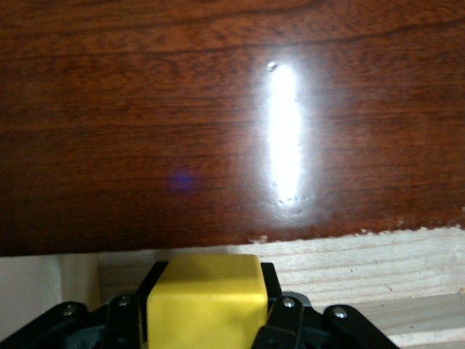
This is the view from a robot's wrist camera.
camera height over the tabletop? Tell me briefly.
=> The camera is at 107 millimetres.
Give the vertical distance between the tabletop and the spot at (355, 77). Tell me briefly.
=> Its height is 0 millimetres.
